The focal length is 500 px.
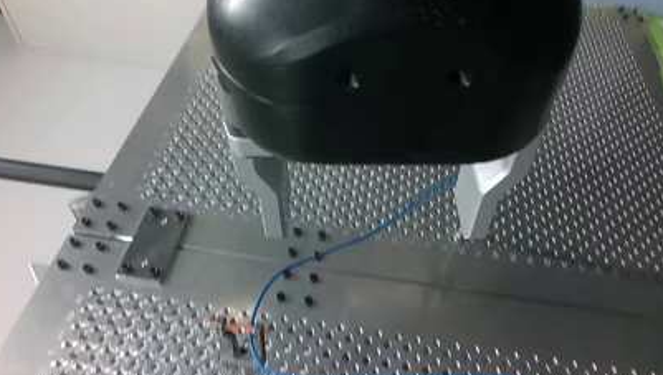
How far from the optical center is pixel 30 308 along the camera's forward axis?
1.690 ft

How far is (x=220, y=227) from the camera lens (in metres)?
0.595

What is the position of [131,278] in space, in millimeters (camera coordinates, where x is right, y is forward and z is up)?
(-215, 541, -98)

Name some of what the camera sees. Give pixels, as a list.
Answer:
- orange-tipped clip (240,336)
- thin blue cable (371,235)

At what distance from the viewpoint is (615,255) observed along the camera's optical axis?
598 mm

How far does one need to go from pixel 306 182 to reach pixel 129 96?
1.329 meters

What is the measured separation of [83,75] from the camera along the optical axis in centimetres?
184.3

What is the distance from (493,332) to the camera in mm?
522

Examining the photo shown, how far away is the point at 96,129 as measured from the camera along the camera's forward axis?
1639 millimetres

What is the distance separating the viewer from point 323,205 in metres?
0.626

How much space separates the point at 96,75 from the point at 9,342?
1.560 m

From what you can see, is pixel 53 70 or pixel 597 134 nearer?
pixel 597 134

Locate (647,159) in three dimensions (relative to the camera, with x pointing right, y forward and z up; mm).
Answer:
(450, 714, 40)

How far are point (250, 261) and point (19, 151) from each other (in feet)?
4.422

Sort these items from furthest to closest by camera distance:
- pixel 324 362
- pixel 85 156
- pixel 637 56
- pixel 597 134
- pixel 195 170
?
1. pixel 85 156
2. pixel 637 56
3. pixel 597 134
4. pixel 195 170
5. pixel 324 362

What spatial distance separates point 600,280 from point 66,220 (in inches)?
54.94

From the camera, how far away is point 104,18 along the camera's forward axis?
1.772 metres
